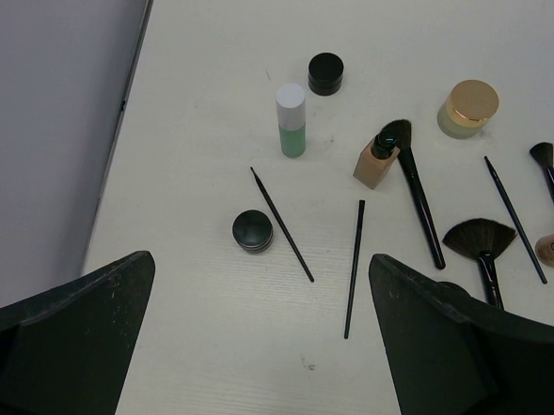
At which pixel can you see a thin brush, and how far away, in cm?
[281, 224], 44.3 cm

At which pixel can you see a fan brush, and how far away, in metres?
(481, 241), 0.414 metres

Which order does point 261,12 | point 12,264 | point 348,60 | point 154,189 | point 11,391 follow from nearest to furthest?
point 11,391 < point 12,264 < point 154,189 < point 348,60 < point 261,12

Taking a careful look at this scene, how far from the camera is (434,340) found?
0.294 feet

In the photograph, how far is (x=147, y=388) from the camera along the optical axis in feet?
1.31

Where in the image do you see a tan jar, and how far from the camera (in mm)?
[469, 106], 427 mm

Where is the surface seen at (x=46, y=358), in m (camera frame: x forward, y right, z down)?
(0.080, -0.052, 0.034)

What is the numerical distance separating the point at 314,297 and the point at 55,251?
1.059 feet

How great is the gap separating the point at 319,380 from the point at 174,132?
357 millimetres

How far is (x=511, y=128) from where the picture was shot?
1.525 ft

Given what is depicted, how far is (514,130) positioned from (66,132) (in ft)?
1.84

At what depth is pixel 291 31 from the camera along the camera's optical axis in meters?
0.53

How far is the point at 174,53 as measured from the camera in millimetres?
535

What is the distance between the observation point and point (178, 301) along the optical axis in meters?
0.43

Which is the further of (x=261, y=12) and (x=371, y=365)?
(x=261, y=12)

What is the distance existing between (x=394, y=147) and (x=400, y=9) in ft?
0.88

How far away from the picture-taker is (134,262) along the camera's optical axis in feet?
0.43

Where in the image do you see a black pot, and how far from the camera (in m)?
[252, 230], 0.414 m

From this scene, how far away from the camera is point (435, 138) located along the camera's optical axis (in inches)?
18.39

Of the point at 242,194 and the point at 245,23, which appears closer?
the point at 242,194

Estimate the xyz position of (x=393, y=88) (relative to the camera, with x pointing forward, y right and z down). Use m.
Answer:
(0.493, 0.155, -0.158)
